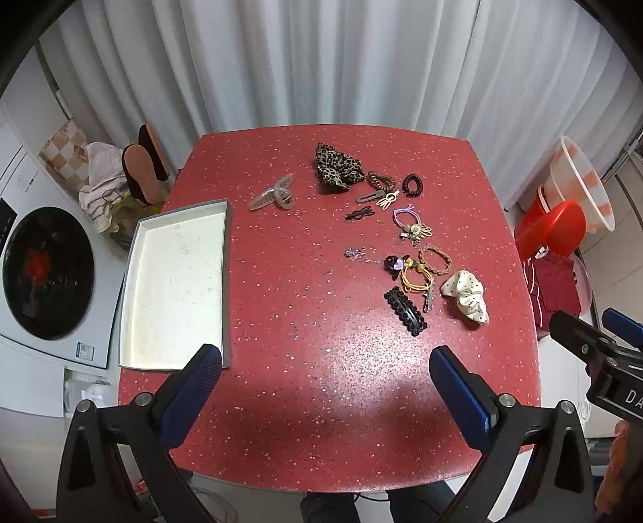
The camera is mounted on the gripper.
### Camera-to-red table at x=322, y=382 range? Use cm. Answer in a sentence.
The depth is 31.6 cm.

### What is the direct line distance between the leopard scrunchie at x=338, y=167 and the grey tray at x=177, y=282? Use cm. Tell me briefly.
approx 35.5 cm

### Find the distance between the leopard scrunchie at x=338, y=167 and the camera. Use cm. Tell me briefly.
Roughly 43.3 cm from the viewpoint.

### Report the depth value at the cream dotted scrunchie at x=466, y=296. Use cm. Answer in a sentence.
I'd say 31.7 cm.

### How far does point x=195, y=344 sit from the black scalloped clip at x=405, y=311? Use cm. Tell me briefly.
roughly 32.0 cm

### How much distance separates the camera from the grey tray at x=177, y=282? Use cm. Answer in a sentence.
The camera is 37.2 cm from the grey tray at x=177, y=282.

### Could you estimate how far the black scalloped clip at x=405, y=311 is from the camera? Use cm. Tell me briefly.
About 35.0 cm.

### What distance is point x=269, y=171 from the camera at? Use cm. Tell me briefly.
47.9 cm or so.

